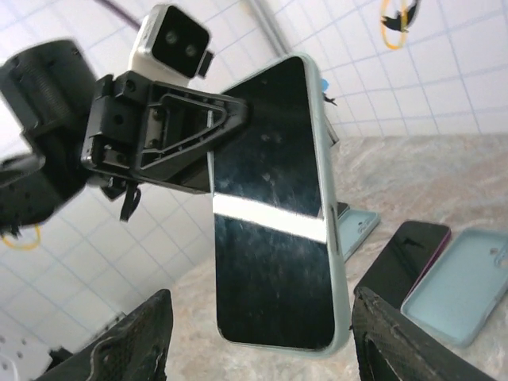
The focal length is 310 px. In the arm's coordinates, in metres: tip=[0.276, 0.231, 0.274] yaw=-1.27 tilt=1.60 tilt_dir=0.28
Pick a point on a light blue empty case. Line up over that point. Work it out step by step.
Light blue empty case: pixel (468, 282)
Where the gripper would land: below the image
Error right in the image ≈ 0.108 m
Error up in the image ≈ 0.204 m
Image right, in the arm's axes = (cos(yaw), sin(yaw)) = (cos(-1.27), sin(-1.27)) = (0.296, -0.955)
Image up, in the arm's axes = (-sin(yaw), cos(yaw)) = (0.955, 0.296)
Move = error right * image right + error up * image up = 0.108 * (0.296, -0.955) + 0.204 * (0.955, 0.296) = (0.227, -0.043) m
Target = tip + move = (0.276, 0.231) + (0.227, -0.043) = (0.503, 0.188) m
Distance to move = sqrt(0.227^2 + (-0.043)^2) = 0.231 m
Already lined up (within 0.02 m)? 0.231 >= 0.02, so no
